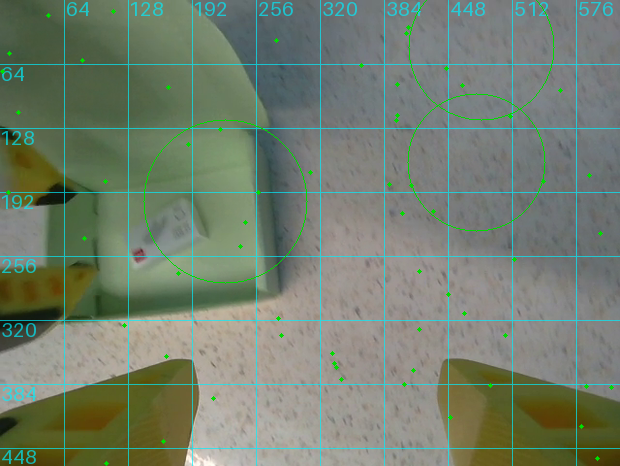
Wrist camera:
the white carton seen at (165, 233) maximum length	0.055 metres
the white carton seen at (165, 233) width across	0.032 metres
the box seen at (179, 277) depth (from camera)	0.275 metres
